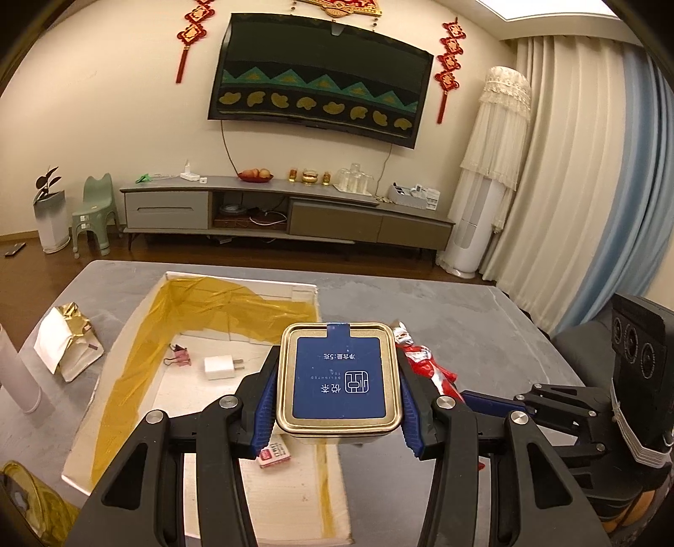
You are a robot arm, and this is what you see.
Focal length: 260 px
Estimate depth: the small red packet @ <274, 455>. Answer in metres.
Its depth is about 0.236 m.

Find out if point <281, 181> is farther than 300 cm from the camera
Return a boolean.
false

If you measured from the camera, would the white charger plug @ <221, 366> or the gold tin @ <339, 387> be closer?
The gold tin is in front.

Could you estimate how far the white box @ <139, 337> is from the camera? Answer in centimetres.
The white box @ <139, 337> sits about 24.0 cm away.

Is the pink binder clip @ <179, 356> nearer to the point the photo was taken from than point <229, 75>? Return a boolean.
true

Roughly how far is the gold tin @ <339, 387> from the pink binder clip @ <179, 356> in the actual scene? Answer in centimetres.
roughly 31.9 cm

